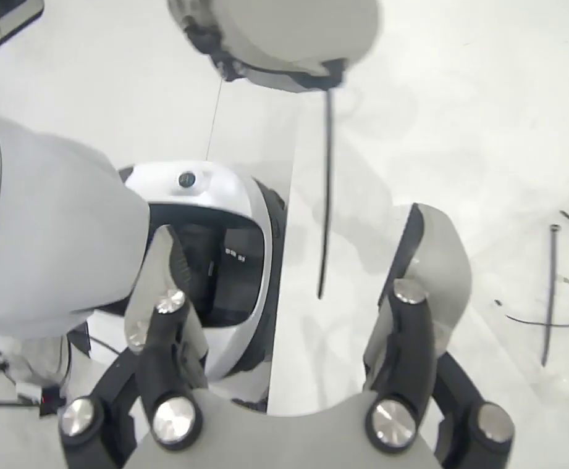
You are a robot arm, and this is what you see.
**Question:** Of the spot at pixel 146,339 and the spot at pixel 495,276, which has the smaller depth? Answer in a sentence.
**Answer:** The spot at pixel 146,339 is nearer.

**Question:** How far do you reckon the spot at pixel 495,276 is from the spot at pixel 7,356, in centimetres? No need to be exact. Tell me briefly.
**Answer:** roughly 205 centimetres

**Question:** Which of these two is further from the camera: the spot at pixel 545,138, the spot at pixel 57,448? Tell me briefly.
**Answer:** the spot at pixel 57,448

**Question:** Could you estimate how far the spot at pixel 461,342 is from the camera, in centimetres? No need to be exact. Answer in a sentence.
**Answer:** It's about 20 centimetres away.

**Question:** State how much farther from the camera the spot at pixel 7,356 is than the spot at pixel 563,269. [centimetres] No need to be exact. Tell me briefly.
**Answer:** Just about 121 centimetres.

